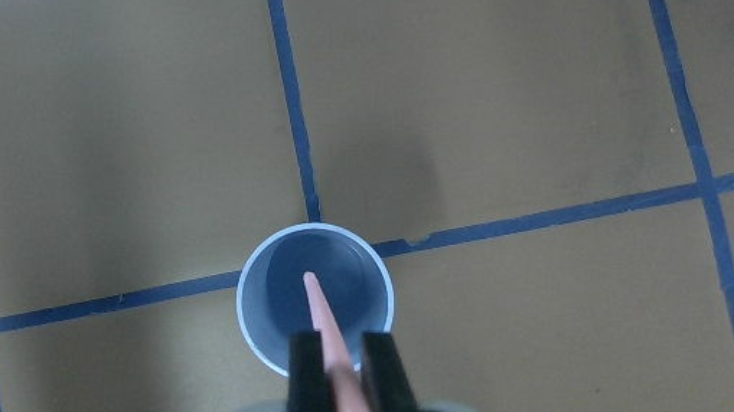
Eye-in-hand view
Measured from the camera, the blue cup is 405 millimeters away.
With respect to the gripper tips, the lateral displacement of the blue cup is 23 millimeters to the right.
